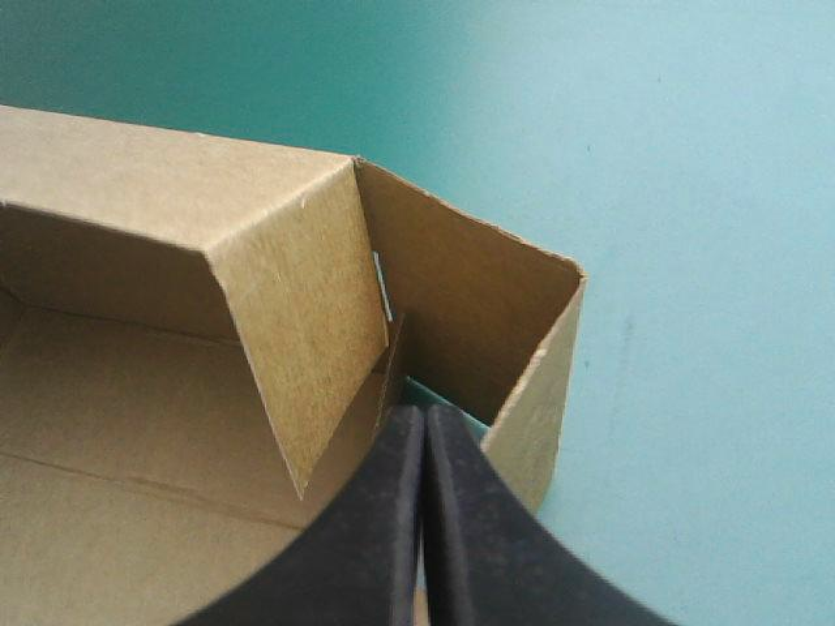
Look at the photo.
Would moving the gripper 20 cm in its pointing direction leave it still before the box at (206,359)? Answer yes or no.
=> yes
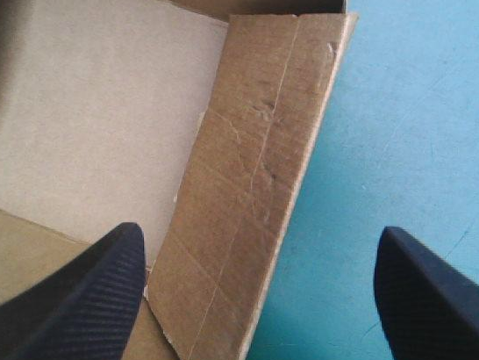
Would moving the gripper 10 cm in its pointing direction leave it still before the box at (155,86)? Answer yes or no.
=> yes
